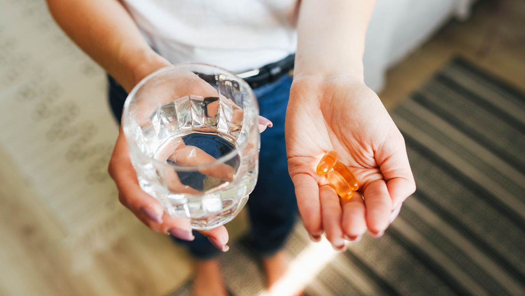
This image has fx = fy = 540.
the spot at pixel (x=117, y=239) minus the spot at pixel (x=309, y=56) depth - 0.58 m
depth reading for the blue jeans at (x=270, y=179) - 0.92 m
the spot at pixel (x=237, y=248) depth estimate - 1.26 m
line length the spot at pixel (x=38, y=228) to the blue jeans at (x=270, y=179) - 0.71 m
3D distance between the spot at pixel (x=309, y=56) and the spot at pixel (x=237, y=248) - 0.67 m
measured depth of the spot at pixel (x=38, y=228) - 1.33 m
